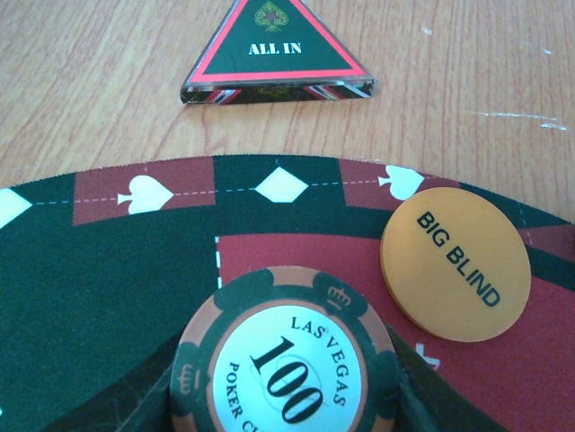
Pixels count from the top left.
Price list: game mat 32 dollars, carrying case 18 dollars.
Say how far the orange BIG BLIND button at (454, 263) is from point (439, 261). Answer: 5 mm.
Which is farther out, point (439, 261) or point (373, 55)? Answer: Point (373, 55).
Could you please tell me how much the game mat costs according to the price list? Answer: The game mat costs 32 dollars.
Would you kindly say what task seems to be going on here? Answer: The gripper seems to be handling a poker chip over a card-game mat.
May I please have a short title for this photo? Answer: Poker pieces on a tabletop
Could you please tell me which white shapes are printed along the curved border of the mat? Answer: The border is printed with white spades and diamonds.
